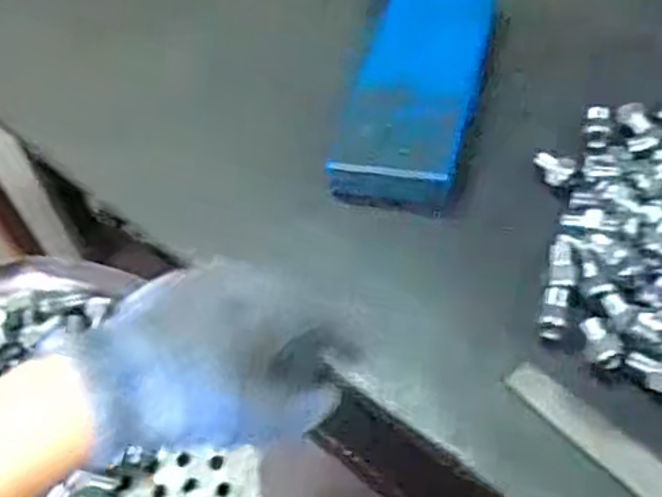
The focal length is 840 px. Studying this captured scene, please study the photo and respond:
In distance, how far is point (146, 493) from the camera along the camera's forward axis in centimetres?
53.9

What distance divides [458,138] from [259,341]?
311mm

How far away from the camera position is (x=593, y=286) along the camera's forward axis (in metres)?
0.507

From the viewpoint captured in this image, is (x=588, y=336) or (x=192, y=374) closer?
(x=192, y=374)

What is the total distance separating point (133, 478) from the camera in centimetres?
55.1

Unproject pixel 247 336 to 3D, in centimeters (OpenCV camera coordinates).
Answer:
(-3.3, 3.5, 33.2)

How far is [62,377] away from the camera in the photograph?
1.001ft

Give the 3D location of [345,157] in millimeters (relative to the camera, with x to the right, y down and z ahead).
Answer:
(11, -64, 593)

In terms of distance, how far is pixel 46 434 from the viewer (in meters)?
0.295

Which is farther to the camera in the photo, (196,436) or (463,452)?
(463,452)

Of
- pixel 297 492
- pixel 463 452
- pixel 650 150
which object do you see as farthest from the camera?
pixel 297 492

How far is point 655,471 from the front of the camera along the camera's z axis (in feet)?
1.457

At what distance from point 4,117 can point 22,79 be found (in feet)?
0.139

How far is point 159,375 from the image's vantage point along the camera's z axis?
31.3cm

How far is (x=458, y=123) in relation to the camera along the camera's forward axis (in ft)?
1.984

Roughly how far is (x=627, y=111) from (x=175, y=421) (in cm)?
43.9

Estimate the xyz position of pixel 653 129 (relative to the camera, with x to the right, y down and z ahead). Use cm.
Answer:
(23.4, -8.7, 59.4)

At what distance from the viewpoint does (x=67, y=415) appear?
29.8cm

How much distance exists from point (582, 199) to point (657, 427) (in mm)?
165

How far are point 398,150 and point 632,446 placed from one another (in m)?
0.257

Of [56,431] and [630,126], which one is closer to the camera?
[56,431]

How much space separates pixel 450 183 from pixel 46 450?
1.145 feet

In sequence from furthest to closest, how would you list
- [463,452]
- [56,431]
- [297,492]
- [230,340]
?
[297,492] > [463,452] > [230,340] > [56,431]
